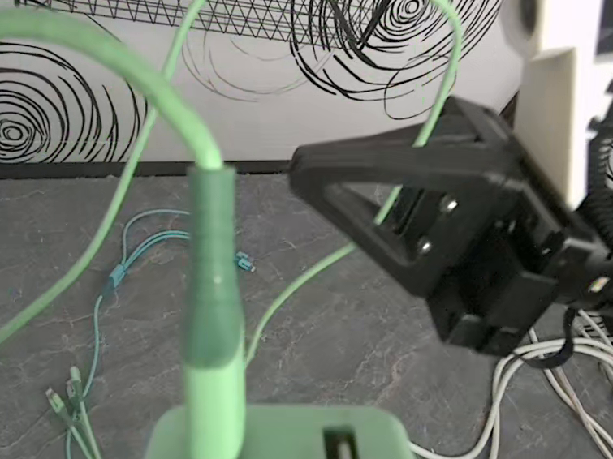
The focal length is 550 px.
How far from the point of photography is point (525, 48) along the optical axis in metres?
0.193

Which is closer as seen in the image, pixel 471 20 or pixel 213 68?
pixel 213 68

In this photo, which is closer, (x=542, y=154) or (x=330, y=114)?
(x=542, y=154)

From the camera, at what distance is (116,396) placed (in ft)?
1.657

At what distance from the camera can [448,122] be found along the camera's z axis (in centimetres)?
23.3

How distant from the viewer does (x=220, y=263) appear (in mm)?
70

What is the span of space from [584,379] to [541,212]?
652 mm

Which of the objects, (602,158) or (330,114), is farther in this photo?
(330,114)

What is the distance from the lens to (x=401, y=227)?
248 mm

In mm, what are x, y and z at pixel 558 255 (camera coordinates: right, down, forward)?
(91, 8, 204)

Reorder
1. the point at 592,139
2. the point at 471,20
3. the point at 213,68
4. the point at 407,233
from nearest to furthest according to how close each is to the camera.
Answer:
the point at 592,139, the point at 407,233, the point at 213,68, the point at 471,20

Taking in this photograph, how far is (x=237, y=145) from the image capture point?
762 mm

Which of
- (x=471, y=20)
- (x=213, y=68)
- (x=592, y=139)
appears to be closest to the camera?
(x=592, y=139)

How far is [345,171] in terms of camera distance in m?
0.222

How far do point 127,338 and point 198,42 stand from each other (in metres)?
0.319

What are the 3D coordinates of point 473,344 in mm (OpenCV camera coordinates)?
(69, 44, 233)

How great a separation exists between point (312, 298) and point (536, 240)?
1.517 feet

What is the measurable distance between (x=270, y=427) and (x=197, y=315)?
0.023 meters

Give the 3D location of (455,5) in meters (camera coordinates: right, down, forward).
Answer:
(0.195, -0.279, 0.718)

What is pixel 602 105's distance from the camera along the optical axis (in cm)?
20.8

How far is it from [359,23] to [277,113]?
0.158 metres

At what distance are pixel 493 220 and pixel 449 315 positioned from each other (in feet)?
0.137

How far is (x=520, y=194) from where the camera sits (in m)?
0.218
